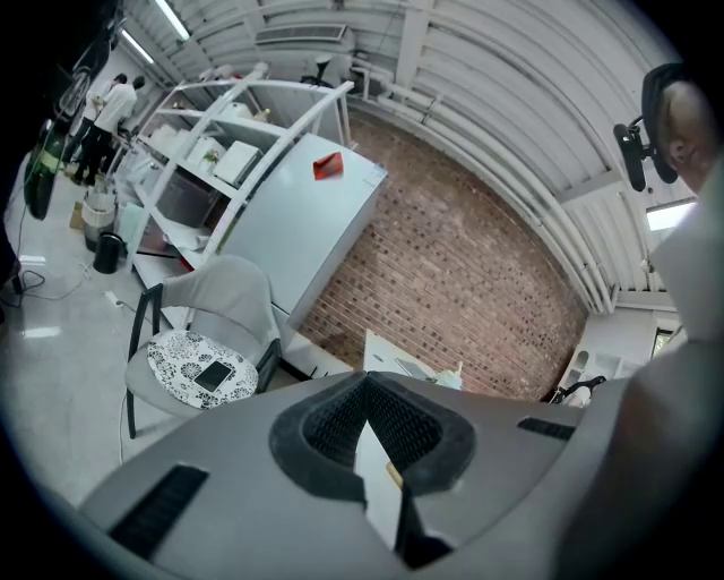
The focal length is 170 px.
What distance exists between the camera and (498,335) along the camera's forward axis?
144.3 centimetres

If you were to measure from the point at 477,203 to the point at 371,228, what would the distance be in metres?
1.112

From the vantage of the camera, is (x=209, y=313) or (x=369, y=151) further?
(x=369, y=151)

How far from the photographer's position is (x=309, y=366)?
1.384 meters

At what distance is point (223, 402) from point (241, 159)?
47.39 inches

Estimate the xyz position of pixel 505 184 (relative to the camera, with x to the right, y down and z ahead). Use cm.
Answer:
(135.0, -100.4, 121.5)

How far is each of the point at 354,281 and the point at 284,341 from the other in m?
0.704

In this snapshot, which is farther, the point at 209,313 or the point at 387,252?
the point at 387,252

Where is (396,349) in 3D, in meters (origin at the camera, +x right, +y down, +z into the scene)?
(0.231, 0.435, 1.174)

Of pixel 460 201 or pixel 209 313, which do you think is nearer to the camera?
pixel 209 313

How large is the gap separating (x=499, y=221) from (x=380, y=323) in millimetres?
1580

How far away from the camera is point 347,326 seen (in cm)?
141.4

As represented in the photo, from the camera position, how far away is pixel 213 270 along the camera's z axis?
0.588 metres

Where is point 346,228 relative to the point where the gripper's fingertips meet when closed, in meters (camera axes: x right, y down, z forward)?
(-0.091, -0.342, 0.679)

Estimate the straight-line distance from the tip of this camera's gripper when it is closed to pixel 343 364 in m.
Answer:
1.454

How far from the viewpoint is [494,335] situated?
144.2cm

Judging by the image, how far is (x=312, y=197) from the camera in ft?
2.493

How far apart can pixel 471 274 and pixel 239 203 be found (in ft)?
5.914

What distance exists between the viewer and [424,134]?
1.329 metres

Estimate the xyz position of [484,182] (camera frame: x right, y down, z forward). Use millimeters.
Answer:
(1259, -1106, 1407)

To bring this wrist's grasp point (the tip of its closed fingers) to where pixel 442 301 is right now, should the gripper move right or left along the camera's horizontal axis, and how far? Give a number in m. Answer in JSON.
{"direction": "right", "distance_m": 0.683}

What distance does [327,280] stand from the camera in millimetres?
1232

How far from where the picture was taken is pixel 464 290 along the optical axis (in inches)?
56.21

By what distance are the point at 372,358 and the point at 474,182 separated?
6.188 ft

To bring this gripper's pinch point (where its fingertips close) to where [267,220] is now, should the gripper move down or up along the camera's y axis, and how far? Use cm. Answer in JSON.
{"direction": "up", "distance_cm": 39.5}
